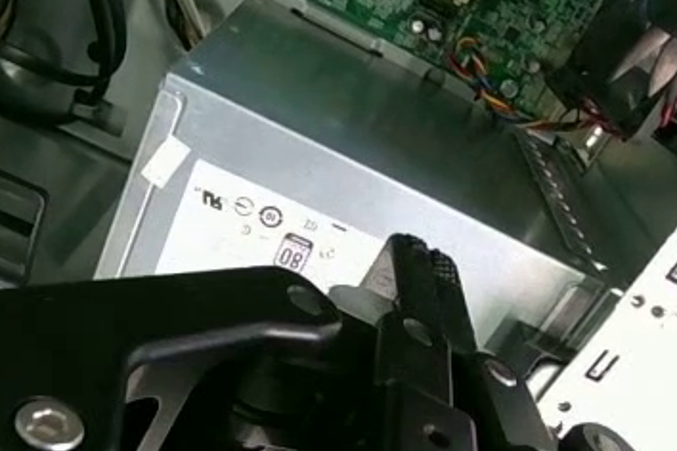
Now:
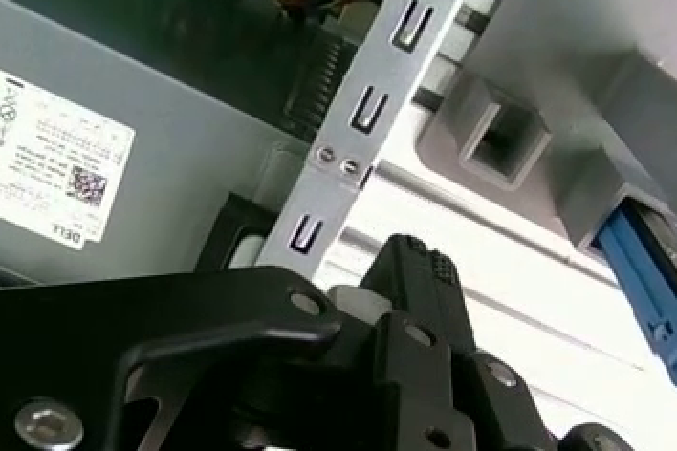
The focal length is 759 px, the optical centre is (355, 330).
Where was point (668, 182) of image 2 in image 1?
out of view
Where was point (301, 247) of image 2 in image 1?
[594, 376]
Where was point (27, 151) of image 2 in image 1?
hidden
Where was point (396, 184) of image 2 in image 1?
hidden
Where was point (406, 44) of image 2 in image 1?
out of view
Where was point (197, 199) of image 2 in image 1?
[488, 327]
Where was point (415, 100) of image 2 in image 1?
hidden
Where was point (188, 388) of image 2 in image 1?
on the gripper
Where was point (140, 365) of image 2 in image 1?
on the gripper
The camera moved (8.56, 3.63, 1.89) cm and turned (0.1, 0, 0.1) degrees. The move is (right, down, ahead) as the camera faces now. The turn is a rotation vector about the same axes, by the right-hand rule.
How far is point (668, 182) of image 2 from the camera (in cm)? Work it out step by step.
Same point in image 1: out of view, so can't triangulate
Estimated depth ≈ 25.1 cm
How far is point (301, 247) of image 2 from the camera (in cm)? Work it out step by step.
Same point in image 1: (594, 376)
Lens distortion: small
Corrected for the turn = (594, 376) rotated by (-0.1, 0, -0.1) degrees = (594, 377)
Parallax in x = 594 − 301 = 293 px
Pixels from centre = 594 − 355 = 239 px
Depth = (focal length × move right − pixels from centre × move ahead) / parallax = (759 × 8.56 − 239 × 1.89) / 293 = (6497.04 − 451.71) / 293 = 6045.33 / 293 = 20.6 cm
